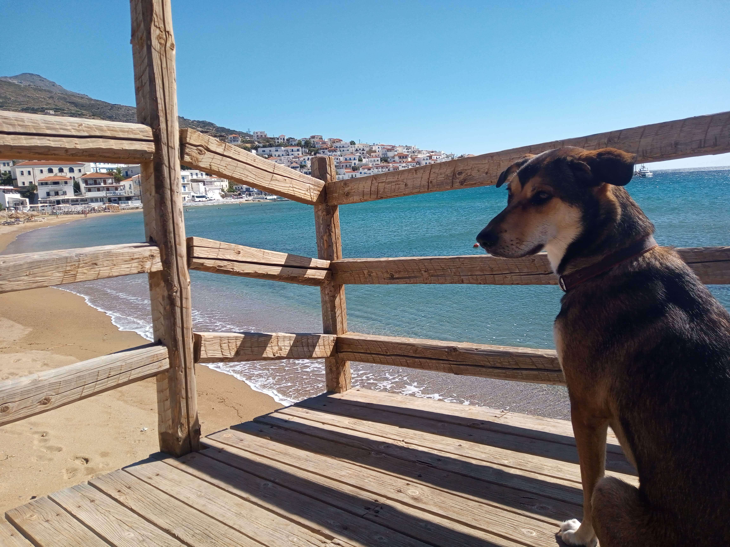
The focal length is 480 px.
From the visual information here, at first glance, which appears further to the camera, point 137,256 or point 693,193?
point 693,193

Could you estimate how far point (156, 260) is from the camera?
2.65 m

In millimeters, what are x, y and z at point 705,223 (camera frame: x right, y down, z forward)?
(17796, -2623, 25047)

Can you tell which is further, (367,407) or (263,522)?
(367,407)

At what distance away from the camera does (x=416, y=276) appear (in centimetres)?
337

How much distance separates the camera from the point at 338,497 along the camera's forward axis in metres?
2.35

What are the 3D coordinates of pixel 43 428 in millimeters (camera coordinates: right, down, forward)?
(-3294, 1588, 4910)

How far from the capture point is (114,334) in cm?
923

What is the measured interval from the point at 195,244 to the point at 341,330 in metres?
1.51

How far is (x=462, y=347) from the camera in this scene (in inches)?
129

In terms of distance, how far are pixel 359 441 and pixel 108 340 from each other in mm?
7495

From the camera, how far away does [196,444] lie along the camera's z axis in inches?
116

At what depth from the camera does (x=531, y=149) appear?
9.46 ft

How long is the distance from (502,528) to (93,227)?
53.7 metres

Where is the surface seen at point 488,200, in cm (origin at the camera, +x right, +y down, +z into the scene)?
(1643, -974, 6378)

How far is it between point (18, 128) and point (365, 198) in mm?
2134

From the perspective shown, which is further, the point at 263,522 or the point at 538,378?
the point at 538,378

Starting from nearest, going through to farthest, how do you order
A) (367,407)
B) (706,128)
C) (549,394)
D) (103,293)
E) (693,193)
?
1. (706,128)
2. (367,407)
3. (549,394)
4. (103,293)
5. (693,193)

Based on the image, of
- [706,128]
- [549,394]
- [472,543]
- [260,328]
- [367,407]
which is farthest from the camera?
[260,328]

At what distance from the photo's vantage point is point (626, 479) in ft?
7.64

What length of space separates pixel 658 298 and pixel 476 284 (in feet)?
4.41

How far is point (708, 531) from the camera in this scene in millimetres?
1308

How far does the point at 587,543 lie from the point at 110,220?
71.3 m
